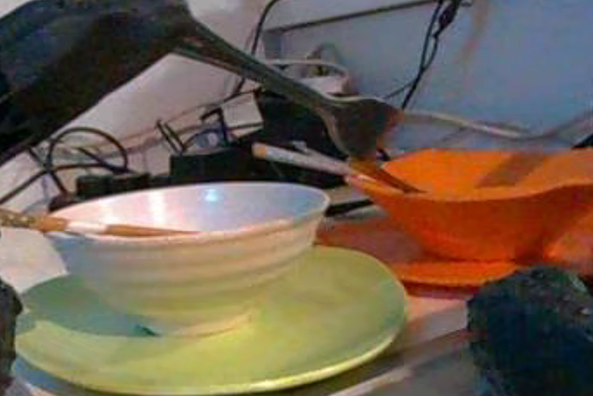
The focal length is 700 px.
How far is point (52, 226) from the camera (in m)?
0.352
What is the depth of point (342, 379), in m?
0.309
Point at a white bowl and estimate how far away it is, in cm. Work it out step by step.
Position in the image: (200, 283)
Edge pixels: (68, 268), (303, 252)
Span in pixels = √((303 - 68)² + (268 - 252)²) = 236 px
Physical span ≈ 11.7 cm
Distance = focal length · physical span / span in pixels = 700 · 11.7 / 236 = 34.7 cm
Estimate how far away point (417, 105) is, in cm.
78.1
